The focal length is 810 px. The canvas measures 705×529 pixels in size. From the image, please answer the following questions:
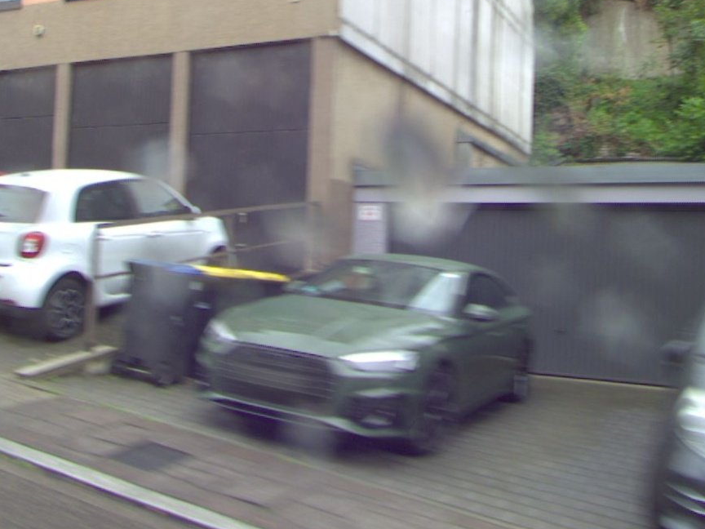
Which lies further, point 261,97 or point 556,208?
point 261,97

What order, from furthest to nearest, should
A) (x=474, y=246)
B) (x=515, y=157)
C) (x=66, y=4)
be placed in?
(x=515, y=157) → (x=66, y=4) → (x=474, y=246)

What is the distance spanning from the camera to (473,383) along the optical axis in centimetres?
679

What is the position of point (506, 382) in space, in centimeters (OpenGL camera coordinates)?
(146, -107, -771)

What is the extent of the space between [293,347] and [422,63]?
365 inches

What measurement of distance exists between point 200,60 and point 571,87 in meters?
14.2

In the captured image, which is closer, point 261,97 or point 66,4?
point 261,97

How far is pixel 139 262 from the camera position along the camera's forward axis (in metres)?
7.39

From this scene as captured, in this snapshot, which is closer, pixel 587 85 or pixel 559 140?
pixel 559 140

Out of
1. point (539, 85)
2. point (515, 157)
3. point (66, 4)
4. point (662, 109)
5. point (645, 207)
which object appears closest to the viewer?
point (645, 207)

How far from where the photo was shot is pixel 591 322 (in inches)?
410

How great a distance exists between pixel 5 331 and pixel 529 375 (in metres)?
5.45

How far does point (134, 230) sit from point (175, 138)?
4.05m

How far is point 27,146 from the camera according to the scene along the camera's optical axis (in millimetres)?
13863

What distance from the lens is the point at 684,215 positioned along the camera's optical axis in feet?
32.7

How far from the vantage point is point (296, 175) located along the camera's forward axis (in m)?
11.4

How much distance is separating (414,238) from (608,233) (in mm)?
2654

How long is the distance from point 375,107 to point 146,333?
635cm

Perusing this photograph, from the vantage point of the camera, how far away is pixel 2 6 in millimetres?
14208

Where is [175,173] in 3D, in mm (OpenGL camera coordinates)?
(-2713, 1342, -12271)

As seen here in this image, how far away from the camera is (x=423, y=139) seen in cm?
1414

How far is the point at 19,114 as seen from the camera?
548 inches

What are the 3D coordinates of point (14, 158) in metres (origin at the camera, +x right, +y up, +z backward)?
(-5.91, 1.78, -13.92)
